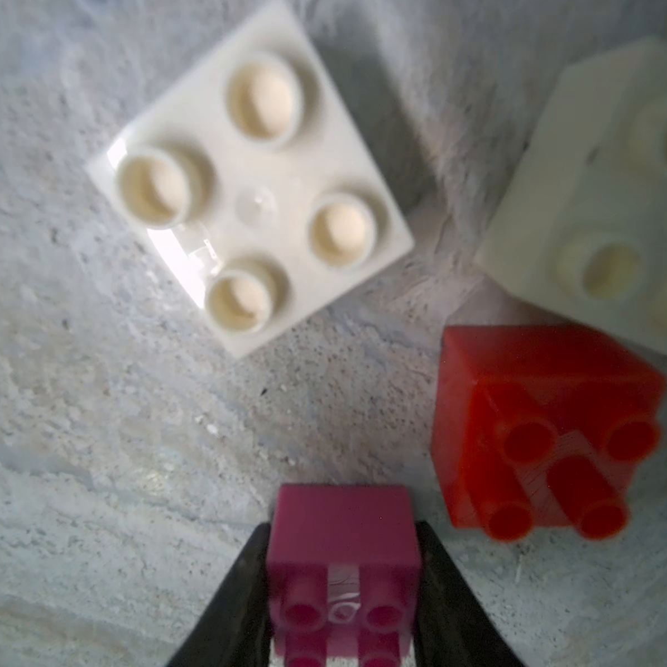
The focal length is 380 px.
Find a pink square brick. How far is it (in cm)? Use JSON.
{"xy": [345, 558], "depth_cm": 7.5}
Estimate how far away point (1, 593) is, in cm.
10.7
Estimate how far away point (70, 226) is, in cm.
6.7
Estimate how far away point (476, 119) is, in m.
0.061
